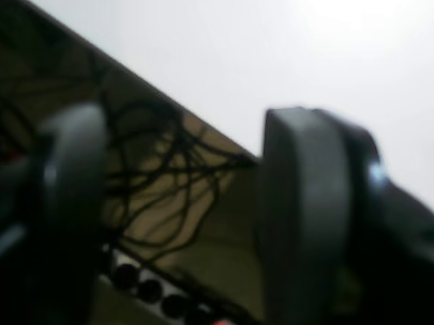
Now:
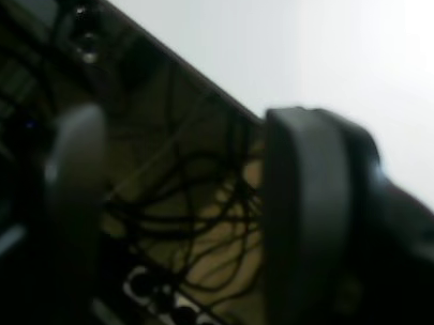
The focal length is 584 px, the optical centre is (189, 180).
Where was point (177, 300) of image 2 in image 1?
[117, 258]
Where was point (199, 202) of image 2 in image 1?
[137, 155]
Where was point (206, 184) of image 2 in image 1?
[143, 136]
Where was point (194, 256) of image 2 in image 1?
[133, 210]
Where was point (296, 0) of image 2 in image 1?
out of view
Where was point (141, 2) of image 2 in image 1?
out of view
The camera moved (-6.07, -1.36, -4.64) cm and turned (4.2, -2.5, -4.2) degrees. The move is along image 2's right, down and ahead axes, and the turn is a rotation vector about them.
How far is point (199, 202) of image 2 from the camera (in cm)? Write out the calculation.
In image 1: (137, 155)
Lens distortion: small
Without the rotation = (137, 155) rotated by (-4.2, 2.5, 4.2) degrees = (163, 195)
Disparity in x = 163 - 199 = -36 px
Pixels from centre = 163 - 189 = -26 px
Depth = (focal length × move right - pixels from centre × move ahead) / disparity = (584 × (-6.07) - (-26) × (-4.64)) / (-36) = (-3544.88 - 120.64) / (-36) = -3665.52 / (-36) = 101.8 cm
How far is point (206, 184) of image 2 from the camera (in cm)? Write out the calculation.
In image 1: (143, 136)
Lens distortion: small
Without the rotation = (143, 136) rotated by (-4.2, 2.5, 4.2) degrees = (170, 177)
Disparity in x = 170 - 206 = -36 px
Pixels from centre = 170 - 189 = -19 px
Depth = (focal length × move right - pixels from centre × move ahead) / disparity = (584 × (-6.07) - (-19) × (-4.64)) / (-36) = (-3544.88 - 88.16) / (-36) = -3633.04 / (-36) = 100.9 cm
